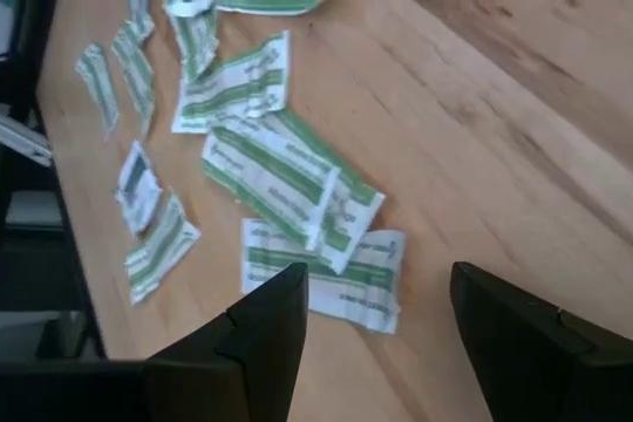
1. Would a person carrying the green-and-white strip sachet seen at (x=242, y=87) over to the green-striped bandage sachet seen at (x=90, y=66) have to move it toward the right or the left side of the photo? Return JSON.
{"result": "left"}
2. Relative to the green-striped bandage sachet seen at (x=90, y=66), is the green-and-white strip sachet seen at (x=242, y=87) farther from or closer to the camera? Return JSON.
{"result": "closer"}
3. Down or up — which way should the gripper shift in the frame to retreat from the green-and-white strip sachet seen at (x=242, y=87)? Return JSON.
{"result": "down"}
